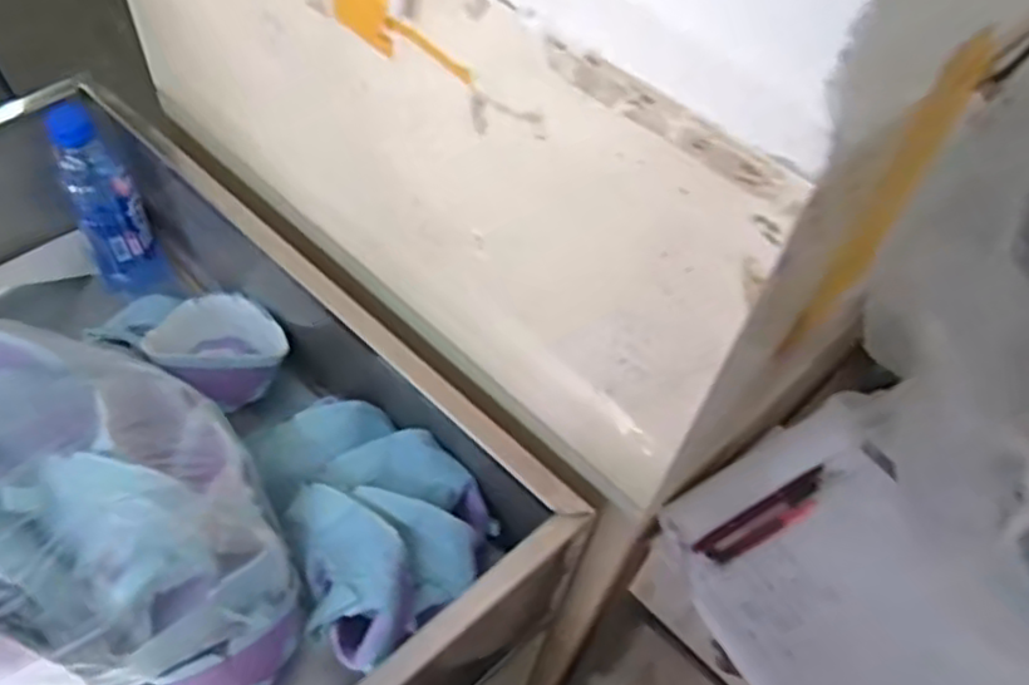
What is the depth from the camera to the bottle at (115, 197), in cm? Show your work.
Opposite edges: (63, 102), (143, 294)
Actual size across the view ≈ 22.7 cm
Size in pixels = √((143 - 63)² + (294 - 102)²) = 208 px
Focal length ≈ 790 px
Distance from the camera = focal length × actual size / size in pixels = 790 × 22.7 / 208 = 86.2 cm
